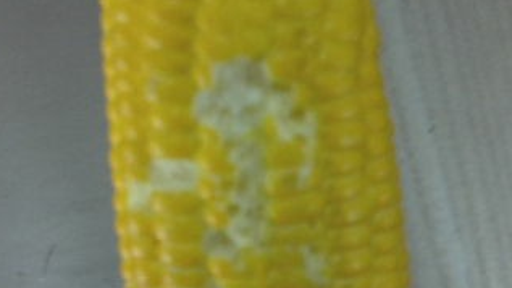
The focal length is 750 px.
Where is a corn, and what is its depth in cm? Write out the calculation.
Pixel: (256, 170)
Edge pixels: (116, 186), (392, 159)
Apparent span = √((392 - 116)² + (186 - 159)²) = 277 px
Real span ≈ 4.6 cm
Distance from the camera = focal length × real span / apparent span = 750 × 4.6 / 277 = 12.5 cm
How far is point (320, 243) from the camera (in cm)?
12.1
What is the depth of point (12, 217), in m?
0.42
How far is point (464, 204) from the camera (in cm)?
31.9
